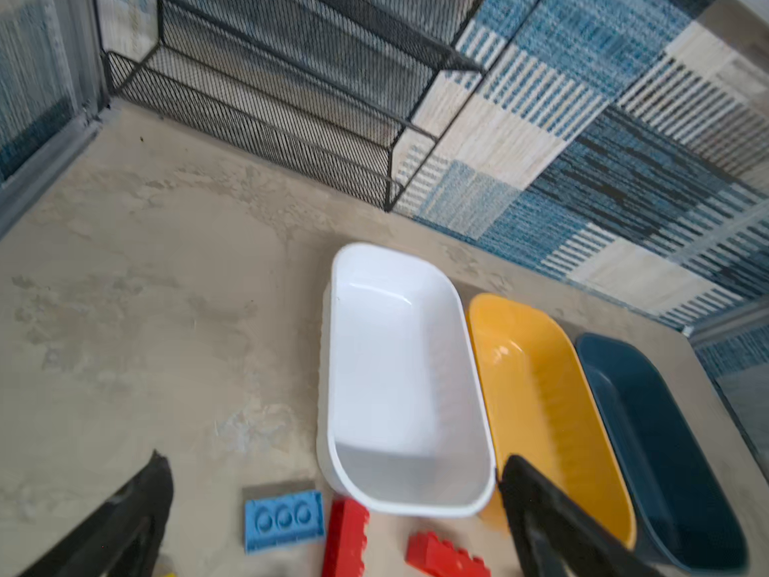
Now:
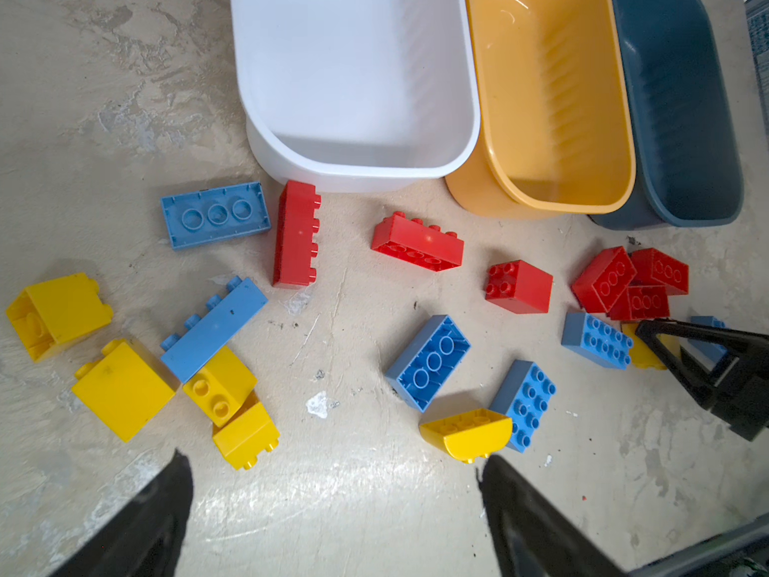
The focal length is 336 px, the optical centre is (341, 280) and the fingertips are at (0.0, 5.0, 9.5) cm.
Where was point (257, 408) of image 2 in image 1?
out of view
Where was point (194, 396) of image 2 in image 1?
out of view
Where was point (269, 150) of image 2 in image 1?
[335, 476]
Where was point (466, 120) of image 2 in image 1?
[484, 460]
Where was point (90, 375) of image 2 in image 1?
out of view
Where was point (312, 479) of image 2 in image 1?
out of view
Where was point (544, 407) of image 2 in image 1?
out of view
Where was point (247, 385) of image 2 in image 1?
out of view
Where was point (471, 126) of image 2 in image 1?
[489, 469]
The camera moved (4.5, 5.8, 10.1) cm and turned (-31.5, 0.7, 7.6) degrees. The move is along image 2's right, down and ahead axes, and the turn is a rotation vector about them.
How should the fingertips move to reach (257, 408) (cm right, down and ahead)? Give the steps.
In image 1: out of view, so can't triangulate
Depth ≈ 20.0 cm
Right of the camera ≈ -5.0 cm
Down from the camera ≈ 7.2 cm
Offset = (right, down, depth) - fingertips = (-5.0, 7.2, 20.0) - (0.0, 5.0, 9.5) = (-5.0, 2.2, 10.5) cm
Would closing now pinch that exact spot? no
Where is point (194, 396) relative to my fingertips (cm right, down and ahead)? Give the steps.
In image 1: out of view, so can't triangulate
Depth ≈ 19.0 cm
Right of the camera ≈ -8.3 cm
Down from the camera ≈ 6.2 cm
Offset = (right, down, depth) - fingertips = (-8.3, 6.2, 19.0) - (0.0, 5.0, 9.5) = (-8.3, 1.2, 9.5) cm
Would closing now pinch that exact spot? no
